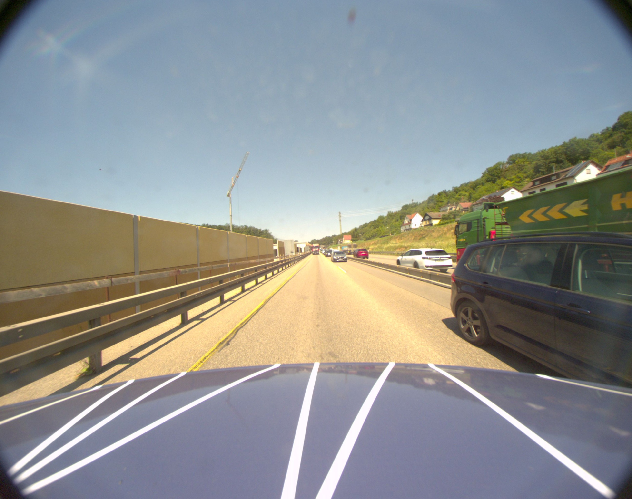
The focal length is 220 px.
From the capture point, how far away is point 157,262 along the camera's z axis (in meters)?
10.8

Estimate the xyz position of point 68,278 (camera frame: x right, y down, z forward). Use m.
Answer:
(-7.86, 0.84, 7.02)

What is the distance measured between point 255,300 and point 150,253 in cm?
639

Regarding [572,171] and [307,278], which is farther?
[572,171]

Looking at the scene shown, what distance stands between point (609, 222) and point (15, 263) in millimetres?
17047

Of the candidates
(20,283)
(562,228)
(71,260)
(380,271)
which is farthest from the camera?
(380,271)

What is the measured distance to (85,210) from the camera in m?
7.60

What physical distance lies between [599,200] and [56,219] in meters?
17.0

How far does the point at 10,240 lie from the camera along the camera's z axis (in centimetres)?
574

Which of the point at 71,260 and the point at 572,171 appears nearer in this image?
the point at 71,260

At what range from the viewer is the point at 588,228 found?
24.3 feet

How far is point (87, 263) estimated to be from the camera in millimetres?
7597

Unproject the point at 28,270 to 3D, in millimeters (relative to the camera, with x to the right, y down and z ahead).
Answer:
(-7866, 498, 6048)

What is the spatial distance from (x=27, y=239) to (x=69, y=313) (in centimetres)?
245

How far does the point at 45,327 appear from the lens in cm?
633

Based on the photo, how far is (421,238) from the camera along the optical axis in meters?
76.3

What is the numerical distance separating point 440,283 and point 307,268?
16891 millimetres

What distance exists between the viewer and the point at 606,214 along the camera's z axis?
275 inches

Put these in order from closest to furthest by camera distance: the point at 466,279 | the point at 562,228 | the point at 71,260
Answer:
the point at 466,279
the point at 71,260
the point at 562,228

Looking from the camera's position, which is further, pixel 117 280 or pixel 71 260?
pixel 117 280

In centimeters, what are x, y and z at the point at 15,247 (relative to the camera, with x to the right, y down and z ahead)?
(-791, -11, 582)

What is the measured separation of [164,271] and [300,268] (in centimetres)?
1114

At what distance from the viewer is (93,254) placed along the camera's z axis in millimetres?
7800
